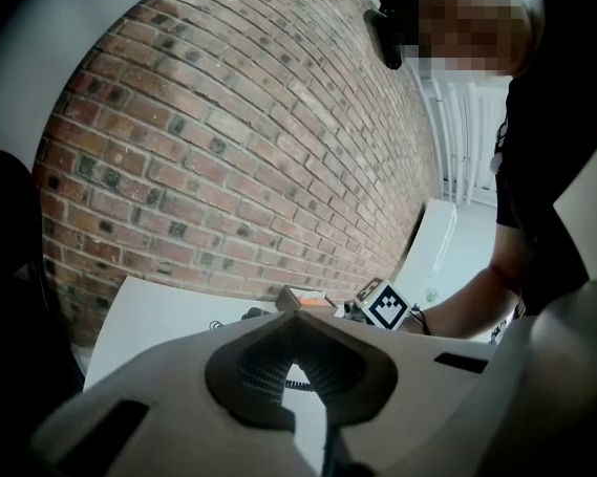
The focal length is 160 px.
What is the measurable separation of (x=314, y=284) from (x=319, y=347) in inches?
27.59

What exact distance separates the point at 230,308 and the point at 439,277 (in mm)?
1660

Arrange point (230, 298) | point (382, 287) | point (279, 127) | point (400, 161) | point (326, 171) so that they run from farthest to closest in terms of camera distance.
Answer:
point (400, 161), point (326, 171), point (230, 298), point (279, 127), point (382, 287)

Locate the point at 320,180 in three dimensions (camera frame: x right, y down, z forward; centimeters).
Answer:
(8.2, -21.4, 56.2)

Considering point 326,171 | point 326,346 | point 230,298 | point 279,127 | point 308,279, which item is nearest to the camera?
point 326,346

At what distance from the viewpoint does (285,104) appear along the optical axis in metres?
0.387

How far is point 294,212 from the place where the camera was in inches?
21.47

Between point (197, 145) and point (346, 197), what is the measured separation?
1.942ft

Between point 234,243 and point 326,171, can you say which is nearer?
point 234,243

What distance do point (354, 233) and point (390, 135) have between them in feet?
2.002

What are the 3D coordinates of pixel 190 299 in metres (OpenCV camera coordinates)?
(-0.308, 0.178, 0.386)

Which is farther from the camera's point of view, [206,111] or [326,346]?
[206,111]

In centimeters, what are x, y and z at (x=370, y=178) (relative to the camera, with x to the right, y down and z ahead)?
(37.1, -30.3, 74.0)

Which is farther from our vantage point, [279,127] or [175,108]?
[279,127]

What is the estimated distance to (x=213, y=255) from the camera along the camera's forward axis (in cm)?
43.1

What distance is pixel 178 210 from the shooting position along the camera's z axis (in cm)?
33.8

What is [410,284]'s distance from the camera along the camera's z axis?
51.03 inches

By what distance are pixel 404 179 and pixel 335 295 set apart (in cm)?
93.8

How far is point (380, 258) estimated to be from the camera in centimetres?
113.8

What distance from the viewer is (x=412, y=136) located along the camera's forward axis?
0.908 m

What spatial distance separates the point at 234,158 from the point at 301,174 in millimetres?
225

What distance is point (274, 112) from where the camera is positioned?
381mm

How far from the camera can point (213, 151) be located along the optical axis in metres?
0.337
